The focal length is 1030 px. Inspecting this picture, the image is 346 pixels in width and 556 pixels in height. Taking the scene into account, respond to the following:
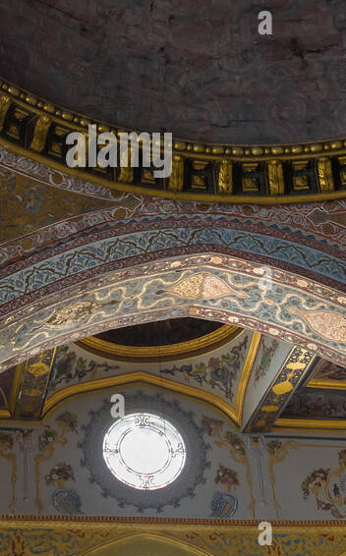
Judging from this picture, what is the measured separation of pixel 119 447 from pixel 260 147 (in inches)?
175

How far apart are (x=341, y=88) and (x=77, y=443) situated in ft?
16.7

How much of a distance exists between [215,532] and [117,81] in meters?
5.26

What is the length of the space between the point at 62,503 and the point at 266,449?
100 inches

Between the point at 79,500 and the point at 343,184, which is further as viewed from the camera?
the point at 79,500

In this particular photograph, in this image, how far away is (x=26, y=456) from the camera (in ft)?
38.5

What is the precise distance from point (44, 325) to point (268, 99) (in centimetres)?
301

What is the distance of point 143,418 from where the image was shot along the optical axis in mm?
12416

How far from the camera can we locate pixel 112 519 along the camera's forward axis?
11.5m

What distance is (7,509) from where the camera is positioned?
37.2ft

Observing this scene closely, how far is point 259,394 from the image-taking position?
12140 millimetres

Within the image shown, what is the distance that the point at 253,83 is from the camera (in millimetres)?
9713

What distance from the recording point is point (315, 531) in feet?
39.3

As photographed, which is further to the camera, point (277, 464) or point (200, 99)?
point (277, 464)

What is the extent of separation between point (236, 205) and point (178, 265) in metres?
0.76

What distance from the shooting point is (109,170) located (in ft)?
29.3

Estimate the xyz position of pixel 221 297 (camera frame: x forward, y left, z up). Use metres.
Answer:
(9.34, -0.43, -0.17)

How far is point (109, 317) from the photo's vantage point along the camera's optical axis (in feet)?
30.2

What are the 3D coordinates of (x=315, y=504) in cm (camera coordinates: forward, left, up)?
(1215, -161, -257)

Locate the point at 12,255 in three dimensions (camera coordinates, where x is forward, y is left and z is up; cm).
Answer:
(840, 131, 18)

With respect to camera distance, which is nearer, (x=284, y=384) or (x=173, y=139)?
(x=173, y=139)
